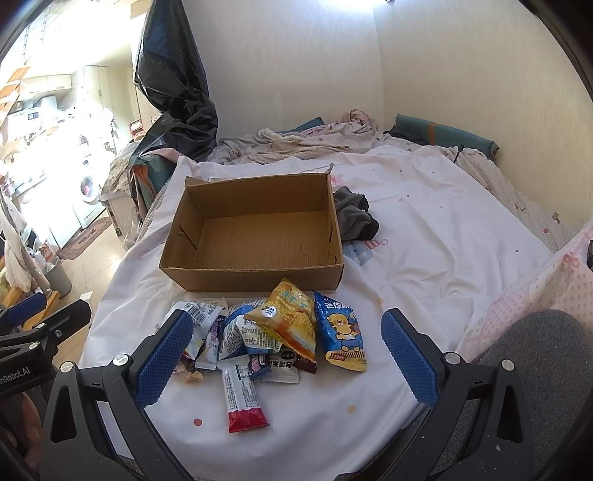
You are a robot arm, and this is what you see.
The camera sees the spot at pixel [234, 89] at a depth of 1.447 m.
From the spot at pixel [195, 366] to the spot at pixel [164, 423] it is 0.093 m.
The estimated depth of the spot at pixel [314, 163] from the camera is 0.913 m.
By my estimate, the spot at pixel [330, 341] is 0.236 m from the camera.
When the spot at pixel [164, 423] and the spot at pixel [195, 366] are compared by distance to the camera, the closer is the spot at pixel [164, 423].
The distance from the spot at pixel [189, 387] to the spot at pixel [330, 341] is 0.188 m.
